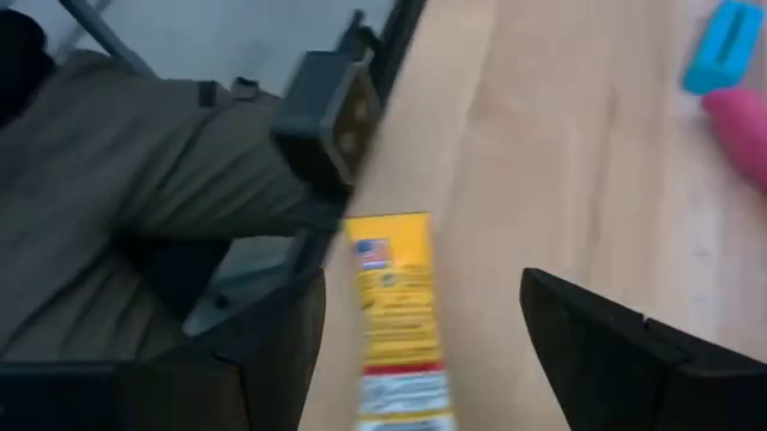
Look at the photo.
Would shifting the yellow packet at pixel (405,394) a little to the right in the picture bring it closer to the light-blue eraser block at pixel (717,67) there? yes
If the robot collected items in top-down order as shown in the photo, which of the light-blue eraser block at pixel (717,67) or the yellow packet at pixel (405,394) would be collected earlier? the light-blue eraser block
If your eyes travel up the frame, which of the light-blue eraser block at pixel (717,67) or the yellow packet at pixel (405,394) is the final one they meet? the light-blue eraser block
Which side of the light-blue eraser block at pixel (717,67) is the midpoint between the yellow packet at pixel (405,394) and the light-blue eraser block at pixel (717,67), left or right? left
